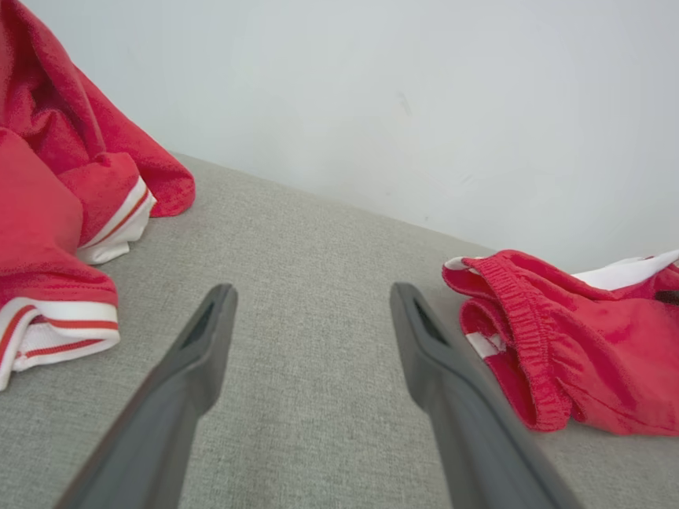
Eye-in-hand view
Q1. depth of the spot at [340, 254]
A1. 0.316 meters.

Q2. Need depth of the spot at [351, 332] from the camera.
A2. 0.242 meters.

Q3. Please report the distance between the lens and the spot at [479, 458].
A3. 0.063 meters.

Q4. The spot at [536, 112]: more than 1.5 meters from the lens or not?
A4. No.

